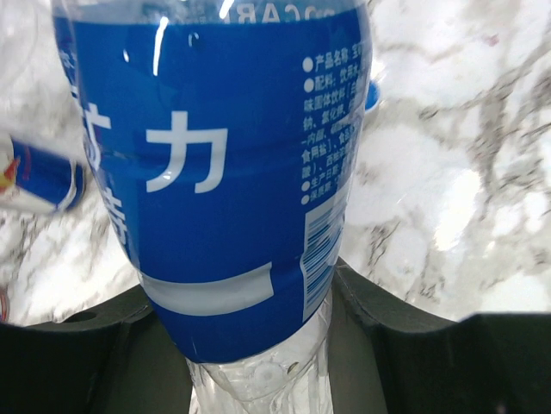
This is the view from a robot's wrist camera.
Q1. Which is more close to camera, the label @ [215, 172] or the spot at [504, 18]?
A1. the label @ [215, 172]

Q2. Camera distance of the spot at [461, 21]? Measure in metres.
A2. 0.238m

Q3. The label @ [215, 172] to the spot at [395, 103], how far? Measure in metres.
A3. 0.220m

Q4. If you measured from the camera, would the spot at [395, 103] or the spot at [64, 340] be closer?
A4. the spot at [64, 340]

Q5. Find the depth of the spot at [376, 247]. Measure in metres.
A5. 0.226m

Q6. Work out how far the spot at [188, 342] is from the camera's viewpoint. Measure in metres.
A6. 0.073m

